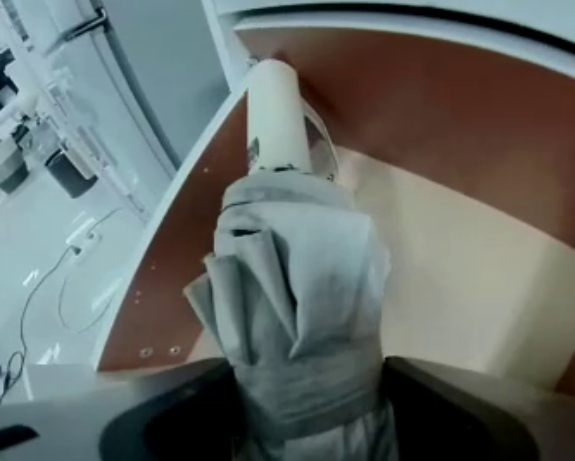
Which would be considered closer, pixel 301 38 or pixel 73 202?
pixel 301 38

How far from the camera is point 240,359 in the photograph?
0.08m

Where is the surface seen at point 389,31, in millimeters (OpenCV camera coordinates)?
(46, -95, 101)

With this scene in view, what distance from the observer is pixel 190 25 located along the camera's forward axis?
1.058 ft

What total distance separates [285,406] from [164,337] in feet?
0.70

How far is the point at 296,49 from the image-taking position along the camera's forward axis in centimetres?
15.6

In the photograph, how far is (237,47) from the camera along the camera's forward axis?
0.593ft

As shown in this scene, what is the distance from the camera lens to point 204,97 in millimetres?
404

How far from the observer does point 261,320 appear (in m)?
0.08

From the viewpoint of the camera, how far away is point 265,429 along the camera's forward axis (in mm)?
74

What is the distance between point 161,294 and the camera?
0.717 ft

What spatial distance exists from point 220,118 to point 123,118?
0.826 ft

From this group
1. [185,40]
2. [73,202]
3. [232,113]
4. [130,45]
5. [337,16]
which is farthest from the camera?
[73,202]

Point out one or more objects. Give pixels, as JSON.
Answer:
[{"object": "cream handle", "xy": [273, 114]}, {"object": "folded grey umbrella", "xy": [297, 322]}, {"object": "open drawer", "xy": [486, 149]}]

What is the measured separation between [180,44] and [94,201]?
45.20 inches

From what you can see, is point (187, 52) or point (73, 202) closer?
point (187, 52)

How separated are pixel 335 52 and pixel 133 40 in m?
0.31

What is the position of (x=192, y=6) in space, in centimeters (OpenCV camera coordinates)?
(-14.6, -32.8, 30.8)
